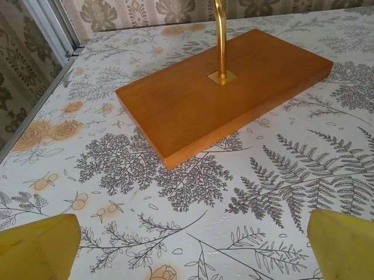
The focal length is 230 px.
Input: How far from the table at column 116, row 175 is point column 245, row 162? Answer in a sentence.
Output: They're about 11.3 cm apart.
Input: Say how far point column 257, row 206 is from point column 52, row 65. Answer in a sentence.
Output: They're about 43.3 cm apart.
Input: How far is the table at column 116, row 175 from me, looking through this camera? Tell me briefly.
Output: Depth: 20.2 cm.
